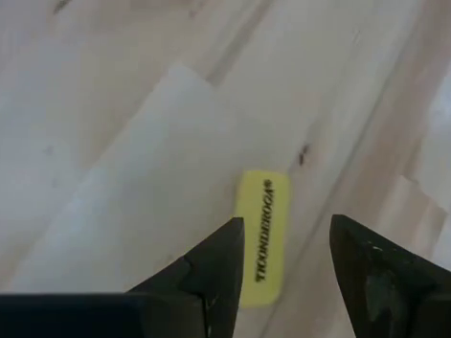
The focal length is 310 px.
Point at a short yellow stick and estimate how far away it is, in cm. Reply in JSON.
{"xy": [260, 237], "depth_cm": 13.6}
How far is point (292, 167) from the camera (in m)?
0.149
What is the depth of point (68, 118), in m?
0.115
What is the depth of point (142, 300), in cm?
3.5
